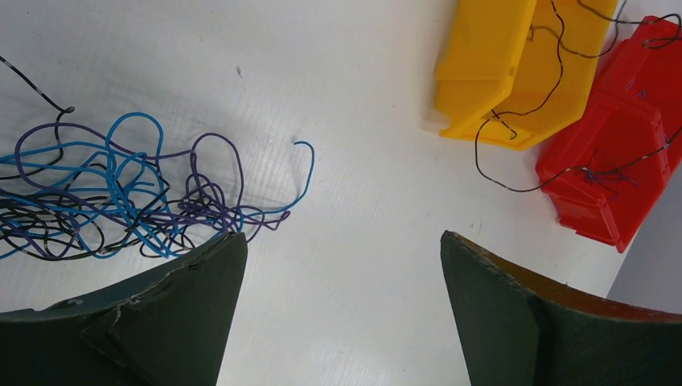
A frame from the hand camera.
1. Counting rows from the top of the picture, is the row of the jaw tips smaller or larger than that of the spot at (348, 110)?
The row number is larger for the jaw tips.
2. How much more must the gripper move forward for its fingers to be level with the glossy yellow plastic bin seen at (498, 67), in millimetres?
156 mm along the approach axis.
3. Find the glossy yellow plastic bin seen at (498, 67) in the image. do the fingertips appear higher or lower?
In the image, the fingertips appear lower than the glossy yellow plastic bin seen at (498, 67).
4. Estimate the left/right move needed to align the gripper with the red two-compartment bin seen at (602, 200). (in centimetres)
About 29.0 cm to the right.
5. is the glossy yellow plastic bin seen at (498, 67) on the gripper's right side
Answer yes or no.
Yes
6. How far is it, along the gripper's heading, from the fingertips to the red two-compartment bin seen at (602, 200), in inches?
Around 6.5 in to go.
